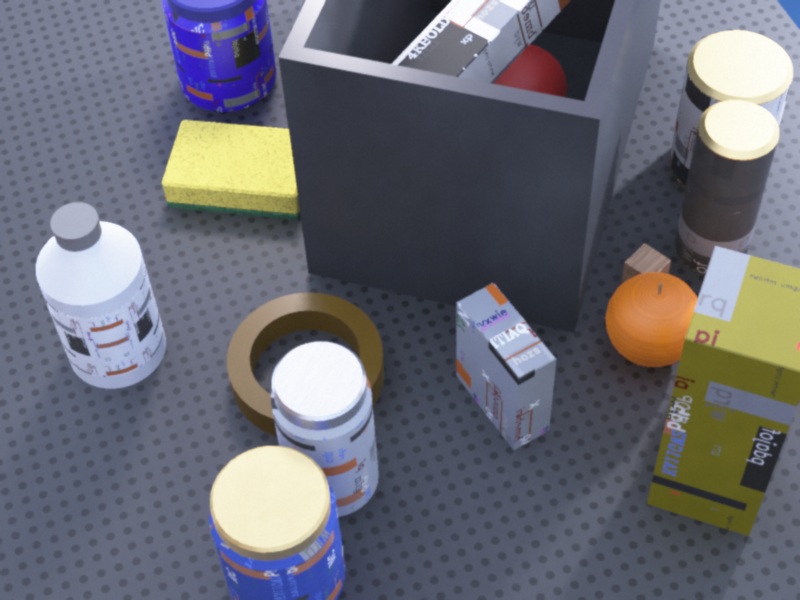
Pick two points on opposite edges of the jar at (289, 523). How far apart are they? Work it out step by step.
Actual size ≈ 7.5 cm
Edges: (209, 523), (338, 523)
Apparent size = 338 - 209 = 129 px
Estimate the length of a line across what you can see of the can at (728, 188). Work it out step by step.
Actual size ≈ 5.2 cm
Edges: (687, 178), (762, 197)
Apparent size = √((762 - 687)² + (197 - 178)²) = 77 px
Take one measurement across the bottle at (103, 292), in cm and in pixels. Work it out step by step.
Actual size ≈ 6.7 cm
Edges: (50, 310), (148, 278)
Apparent size = √((148 - 50)² + (310 - 278)²) = 103 px
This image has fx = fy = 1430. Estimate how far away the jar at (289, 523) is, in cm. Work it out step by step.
Distance = focal length · actual size / apparent size = 1430 · 7.5 / 129 = 83.1 cm
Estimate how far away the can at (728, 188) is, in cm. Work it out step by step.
Distance = focal length · actual size / apparent size = 1430 · 5.2 / 77 = 96.6 cm
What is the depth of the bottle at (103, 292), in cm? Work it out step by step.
Distance = focal length · actual size / apparent size = 1430 · 6.7 / 103 = 93.0 cm
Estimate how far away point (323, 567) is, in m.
0.844
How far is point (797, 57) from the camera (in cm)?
116.6
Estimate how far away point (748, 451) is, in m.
0.840
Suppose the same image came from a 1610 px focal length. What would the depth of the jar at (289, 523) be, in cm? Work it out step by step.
Distance = focal length · actual size / apparent size = 1610 · 7.5 / 129 = 93.6 cm
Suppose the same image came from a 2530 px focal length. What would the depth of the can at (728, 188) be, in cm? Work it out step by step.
Distance = focal length · actual size / apparent size = 2530 · 5.2 / 77 = 170.9 cm
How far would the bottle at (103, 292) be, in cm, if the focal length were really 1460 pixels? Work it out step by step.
Distance = focal length · actual size / apparent size = 1460 · 6.7 / 103 = 95.0 cm
